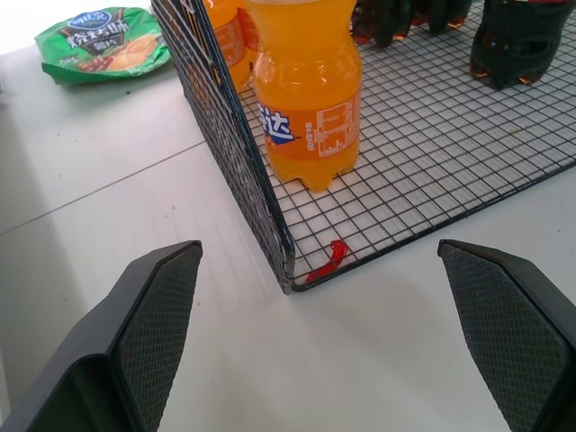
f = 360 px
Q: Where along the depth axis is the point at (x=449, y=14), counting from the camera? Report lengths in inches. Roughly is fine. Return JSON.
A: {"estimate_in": 13}
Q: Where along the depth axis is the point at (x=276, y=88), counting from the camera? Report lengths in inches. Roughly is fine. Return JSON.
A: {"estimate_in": 7}
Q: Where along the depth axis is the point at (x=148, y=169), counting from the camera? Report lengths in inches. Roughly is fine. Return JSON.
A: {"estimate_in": 11}
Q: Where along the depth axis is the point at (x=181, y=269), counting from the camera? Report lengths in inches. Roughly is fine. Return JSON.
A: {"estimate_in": 4}
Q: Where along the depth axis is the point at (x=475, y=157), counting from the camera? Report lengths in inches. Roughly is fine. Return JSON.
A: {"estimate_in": 9}
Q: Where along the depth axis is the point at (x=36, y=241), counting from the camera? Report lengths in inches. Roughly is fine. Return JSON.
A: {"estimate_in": 9}
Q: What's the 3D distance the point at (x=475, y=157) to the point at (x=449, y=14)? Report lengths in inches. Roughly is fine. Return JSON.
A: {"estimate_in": 7}
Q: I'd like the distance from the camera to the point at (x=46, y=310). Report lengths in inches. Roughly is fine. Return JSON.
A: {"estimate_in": 8}
